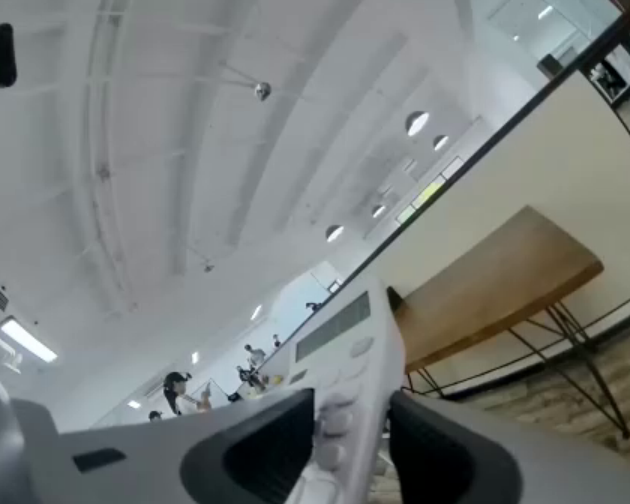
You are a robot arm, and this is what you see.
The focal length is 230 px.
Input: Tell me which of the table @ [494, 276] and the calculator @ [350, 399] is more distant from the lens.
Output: Farther: the table
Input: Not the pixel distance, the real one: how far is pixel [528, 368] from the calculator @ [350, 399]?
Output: My estimate is 127 centimetres.
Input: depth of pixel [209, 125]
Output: About 274 centimetres from the camera.
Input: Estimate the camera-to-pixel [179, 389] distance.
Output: It's 187 centimetres away.
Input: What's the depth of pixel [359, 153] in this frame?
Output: Around 510 centimetres.
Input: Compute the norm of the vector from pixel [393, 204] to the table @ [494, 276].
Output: My estimate is 654 centimetres.
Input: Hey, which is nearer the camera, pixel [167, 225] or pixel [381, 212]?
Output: Looks like pixel [167, 225].
